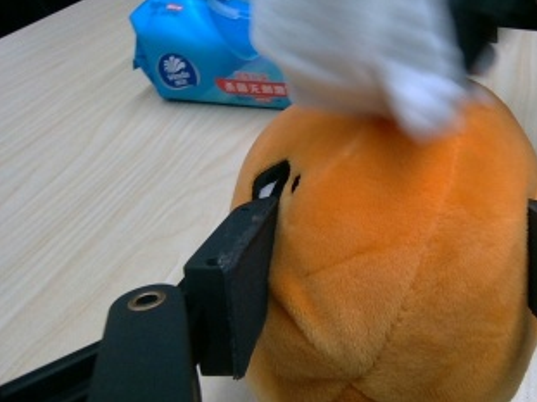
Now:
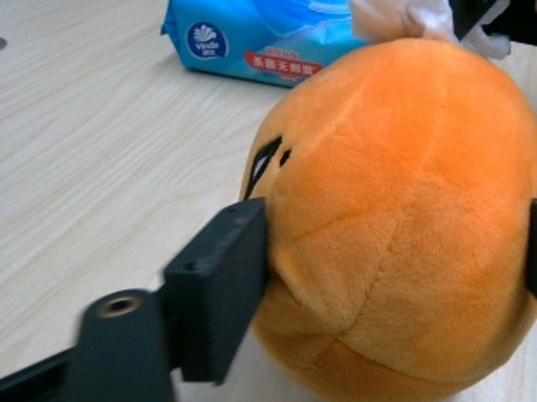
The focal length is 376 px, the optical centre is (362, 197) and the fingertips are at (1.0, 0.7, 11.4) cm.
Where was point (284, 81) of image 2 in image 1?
[259, 103]
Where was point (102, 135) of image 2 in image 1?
[83, 179]
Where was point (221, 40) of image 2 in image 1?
[191, 69]
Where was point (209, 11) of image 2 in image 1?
[175, 41]
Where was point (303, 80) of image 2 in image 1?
[282, 101]
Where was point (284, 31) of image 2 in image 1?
[249, 55]
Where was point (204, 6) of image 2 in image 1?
[170, 37]
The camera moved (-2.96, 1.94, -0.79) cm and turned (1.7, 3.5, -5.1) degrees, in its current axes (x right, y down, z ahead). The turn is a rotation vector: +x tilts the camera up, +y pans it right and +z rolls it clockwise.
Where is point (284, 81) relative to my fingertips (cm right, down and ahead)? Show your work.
Match in image 1: (259, 103)
Lens distortion: small
With the camera's turn undone = (259, 103) rotated by (-1.7, -3.5, 5.1) degrees = (243, 103)
Parallax in x = 243 - 284 = -41 px
Pixels from centre = 243 - 362 = -119 px
Depth = (focal length * move right - pixels from centre * move ahead) / parallax = (376 * (-2.96) - (-119) * (-0.79)) / (-41) = (-1112.96 - 94.01) / (-41) = -1206.97 / (-41) = 29.4 cm
Right of the camera = (x - centre x) * depth / focal length = (284 - 362) * 29.4 / 376 = -6.1 cm
Down from the camera = (y - centre y) * depth / focal length = (81 - 197) * 29.4 / 376 = -9.1 cm
From the fingertips = (right, down, depth) - fingertips = (-6.1, -9.1, 29.4) - (1.0, 0.7, 11.4) = (-7.1, -9.8, 18.0) cm
Between the fingers? no
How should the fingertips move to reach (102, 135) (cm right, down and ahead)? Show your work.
Match in image 1: (83, 179)
Lens distortion: small
With the camera's turn undone = (83, 179) rotated by (-1.7, -3.5, 5.1) degrees = (49, 163)
Parallax in x = 49 - 102 = -53 px
Pixels from centre = 49 - 362 = -313 px
Depth = (focal length * move right - pixels from centre * move ahead) / parallax = (376 * (-2.96) - (-313) * (-0.79)) / (-53) = (-1112.96 - 247.27) / (-53) = -1360.23 / (-53) = 25.7 cm
Right of the camera = (x - centre x) * depth / focal length = (102 - 362) * 25.7 / 376 = -17.8 cm
Down from the camera = (y - centre y) * depth / focal length = (135 - 197) * 25.7 / 376 = -4.2 cm
From the fingertips = (right, down, depth) - fingertips = (-17.8, -4.2, 25.7) - (1.0, 0.7, 11.4) = (-18.8, -4.9, 14.3) cm
Between the fingers? no
